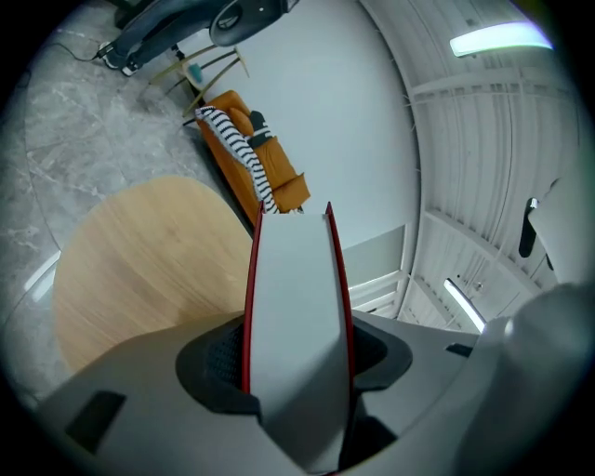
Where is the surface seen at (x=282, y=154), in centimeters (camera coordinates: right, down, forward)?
(-14.3, -90.3, 140.0)

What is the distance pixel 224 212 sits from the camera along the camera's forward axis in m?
0.359

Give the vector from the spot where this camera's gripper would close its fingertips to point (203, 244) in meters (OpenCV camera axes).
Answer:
(-0.183, -0.041, 0.129)

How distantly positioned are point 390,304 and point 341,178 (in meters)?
4.019

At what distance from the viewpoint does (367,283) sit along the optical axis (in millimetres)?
2929

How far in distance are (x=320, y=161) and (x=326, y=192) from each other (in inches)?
16.55

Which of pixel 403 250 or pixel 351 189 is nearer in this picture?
pixel 351 189

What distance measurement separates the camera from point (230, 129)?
892 millimetres

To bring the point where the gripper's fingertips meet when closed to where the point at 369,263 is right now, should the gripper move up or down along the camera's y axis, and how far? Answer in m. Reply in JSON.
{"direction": "down", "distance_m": 0.467}

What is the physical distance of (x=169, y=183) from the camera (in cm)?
19.3

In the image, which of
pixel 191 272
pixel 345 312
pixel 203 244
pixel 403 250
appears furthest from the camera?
pixel 403 250

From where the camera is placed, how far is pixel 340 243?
7.260 ft

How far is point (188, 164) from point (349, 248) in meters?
2.415

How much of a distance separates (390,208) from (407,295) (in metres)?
2.584

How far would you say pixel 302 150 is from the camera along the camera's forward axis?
1531 millimetres

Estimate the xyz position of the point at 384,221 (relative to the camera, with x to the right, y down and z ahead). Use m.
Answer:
(1.473, -0.262, 2.093)

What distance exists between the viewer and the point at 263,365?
0.205ft

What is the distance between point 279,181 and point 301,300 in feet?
5.087

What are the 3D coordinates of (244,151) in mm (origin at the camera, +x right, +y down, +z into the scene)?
(-425, -734, 1046)

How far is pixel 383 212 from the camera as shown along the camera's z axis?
6.614ft

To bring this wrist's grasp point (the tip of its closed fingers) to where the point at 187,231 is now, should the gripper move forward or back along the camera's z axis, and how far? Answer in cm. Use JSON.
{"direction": "forward", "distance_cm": 10.0}

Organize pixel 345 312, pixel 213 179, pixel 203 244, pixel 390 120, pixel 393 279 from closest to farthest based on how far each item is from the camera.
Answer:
pixel 345 312, pixel 203 244, pixel 213 179, pixel 390 120, pixel 393 279

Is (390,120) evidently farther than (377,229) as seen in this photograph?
No

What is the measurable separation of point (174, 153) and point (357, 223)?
2.294 metres

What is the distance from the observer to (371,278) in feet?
9.299

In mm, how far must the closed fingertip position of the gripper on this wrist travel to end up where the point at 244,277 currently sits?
267

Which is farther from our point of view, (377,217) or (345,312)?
(377,217)
